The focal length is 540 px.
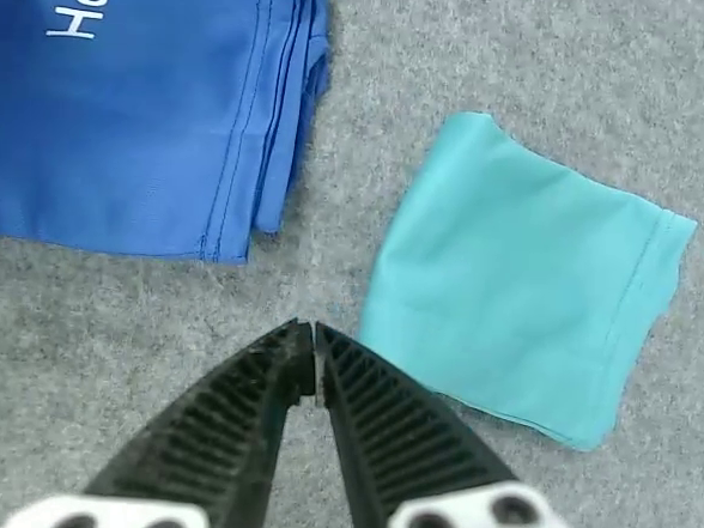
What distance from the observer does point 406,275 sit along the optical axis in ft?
0.91

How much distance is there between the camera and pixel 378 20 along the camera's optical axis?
0.961 feet

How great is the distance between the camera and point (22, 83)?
0.23 meters

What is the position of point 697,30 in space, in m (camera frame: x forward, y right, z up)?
(0.373, 0.236, 0.159)

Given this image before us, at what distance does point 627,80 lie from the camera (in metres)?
0.35

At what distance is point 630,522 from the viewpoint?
34.9cm

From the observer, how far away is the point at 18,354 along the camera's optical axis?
0.776 ft

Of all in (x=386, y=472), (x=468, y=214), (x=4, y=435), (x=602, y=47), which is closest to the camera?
(x=386, y=472)

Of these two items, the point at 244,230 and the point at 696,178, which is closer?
the point at 244,230

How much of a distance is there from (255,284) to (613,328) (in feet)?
0.67

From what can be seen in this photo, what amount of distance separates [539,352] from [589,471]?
99 mm

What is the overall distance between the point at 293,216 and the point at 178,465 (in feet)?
0.64

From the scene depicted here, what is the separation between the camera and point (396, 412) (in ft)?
0.34

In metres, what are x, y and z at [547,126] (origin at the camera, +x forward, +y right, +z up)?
(0.329, 0.118, 0.083)

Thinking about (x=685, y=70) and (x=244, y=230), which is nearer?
(x=244, y=230)

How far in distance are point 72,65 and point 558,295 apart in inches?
10.41

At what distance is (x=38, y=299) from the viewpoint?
23.9 cm

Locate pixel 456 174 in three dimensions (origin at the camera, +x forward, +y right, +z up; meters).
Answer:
(0.283, 0.054, 0.047)

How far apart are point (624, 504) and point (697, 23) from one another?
324 millimetres

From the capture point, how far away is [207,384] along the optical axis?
0.11m

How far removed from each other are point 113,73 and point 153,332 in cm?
11.6

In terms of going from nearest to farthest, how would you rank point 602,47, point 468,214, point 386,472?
1. point 386,472
2. point 468,214
3. point 602,47

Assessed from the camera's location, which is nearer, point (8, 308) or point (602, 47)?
point (8, 308)
